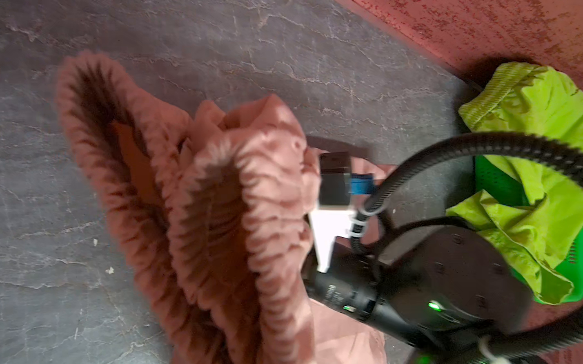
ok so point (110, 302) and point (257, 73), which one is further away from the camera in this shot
Point (257, 73)
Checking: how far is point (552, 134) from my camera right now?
676 millimetres
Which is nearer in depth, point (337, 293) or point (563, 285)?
Point (337, 293)
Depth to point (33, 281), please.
203 millimetres
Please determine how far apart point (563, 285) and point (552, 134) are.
324 millimetres
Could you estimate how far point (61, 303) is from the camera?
213 millimetres
